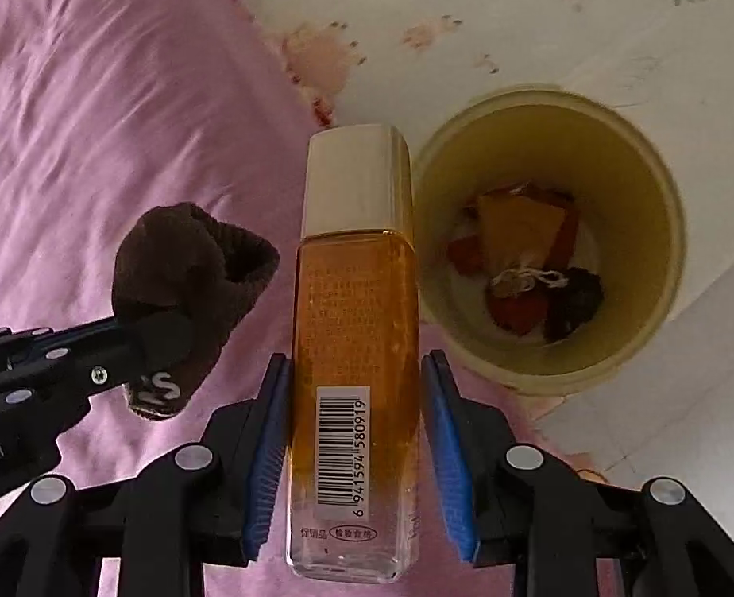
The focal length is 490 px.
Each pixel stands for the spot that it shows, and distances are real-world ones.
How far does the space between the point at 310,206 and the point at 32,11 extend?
427 millimetres

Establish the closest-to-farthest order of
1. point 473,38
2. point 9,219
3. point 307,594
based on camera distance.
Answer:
point 307,594 → point 9,219 → point 473,38

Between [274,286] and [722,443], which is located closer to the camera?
[274,286]

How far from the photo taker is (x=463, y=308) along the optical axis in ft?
2.226

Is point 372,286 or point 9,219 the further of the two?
point 9,219

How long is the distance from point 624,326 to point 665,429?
31.5cm

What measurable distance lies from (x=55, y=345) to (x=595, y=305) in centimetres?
63.9

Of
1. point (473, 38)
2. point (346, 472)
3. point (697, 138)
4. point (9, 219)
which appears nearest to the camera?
point (346, 472)

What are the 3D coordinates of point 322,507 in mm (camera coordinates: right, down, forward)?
(-10, 48, 105)

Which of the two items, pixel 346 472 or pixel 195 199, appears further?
pixel 195 199

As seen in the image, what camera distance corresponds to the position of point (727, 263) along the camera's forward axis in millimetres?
598

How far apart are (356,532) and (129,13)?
0.368 m

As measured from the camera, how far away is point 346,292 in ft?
0.395

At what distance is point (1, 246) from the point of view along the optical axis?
30.3 cm

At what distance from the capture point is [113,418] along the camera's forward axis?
0.841 feet

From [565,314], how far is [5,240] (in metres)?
0.652

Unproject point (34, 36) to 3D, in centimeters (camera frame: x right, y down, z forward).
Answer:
(-29.7, -22.4, 31.2)

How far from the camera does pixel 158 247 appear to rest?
0.143m

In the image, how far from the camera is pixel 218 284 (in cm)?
15.2

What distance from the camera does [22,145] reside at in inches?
11.90

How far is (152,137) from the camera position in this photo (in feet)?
0.867

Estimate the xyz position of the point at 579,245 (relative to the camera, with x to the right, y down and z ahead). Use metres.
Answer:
(0.301, -0.070, 0.642)

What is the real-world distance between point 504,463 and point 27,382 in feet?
0.361
